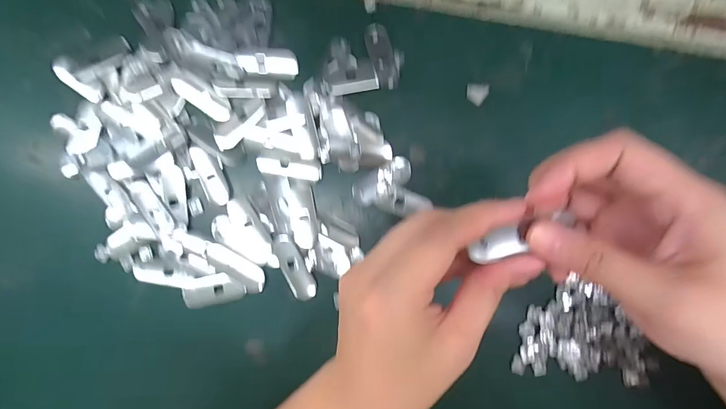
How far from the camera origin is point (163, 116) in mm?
303

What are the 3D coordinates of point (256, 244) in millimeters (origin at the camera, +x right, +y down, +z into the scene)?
(-84, 32, 301)

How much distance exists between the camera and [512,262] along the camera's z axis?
176 mm

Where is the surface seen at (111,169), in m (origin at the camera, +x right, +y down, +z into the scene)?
(-0.198, -0.028, 0.298)

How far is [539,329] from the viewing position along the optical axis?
291 mm

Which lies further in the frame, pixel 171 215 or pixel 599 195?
pixel 171 215

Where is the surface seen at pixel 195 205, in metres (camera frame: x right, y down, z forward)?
(-0.135, 0.001, 0.305)

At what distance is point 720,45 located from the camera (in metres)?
0.295

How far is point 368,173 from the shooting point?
0.997 feet

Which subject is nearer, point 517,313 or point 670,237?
point 670,237

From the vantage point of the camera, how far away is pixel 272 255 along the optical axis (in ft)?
0.986

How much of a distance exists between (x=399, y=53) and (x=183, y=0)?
18.3 centimetres

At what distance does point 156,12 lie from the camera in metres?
0.310

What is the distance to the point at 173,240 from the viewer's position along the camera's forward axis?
11.90 inches

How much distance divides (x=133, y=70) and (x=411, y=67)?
22.6 centimetres

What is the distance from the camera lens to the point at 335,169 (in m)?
0.306

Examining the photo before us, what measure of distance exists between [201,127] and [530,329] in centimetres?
30.4

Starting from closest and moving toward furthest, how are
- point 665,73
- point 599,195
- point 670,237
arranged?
point 670,237
point 599,195
point 665,73

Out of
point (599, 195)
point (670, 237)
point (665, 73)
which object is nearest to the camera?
point (670, 237)

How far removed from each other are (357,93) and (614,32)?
210 millimetres

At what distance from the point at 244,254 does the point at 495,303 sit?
0.656 feet

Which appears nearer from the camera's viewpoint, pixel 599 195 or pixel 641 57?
pixel 599 195

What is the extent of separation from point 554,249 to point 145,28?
33.8cm
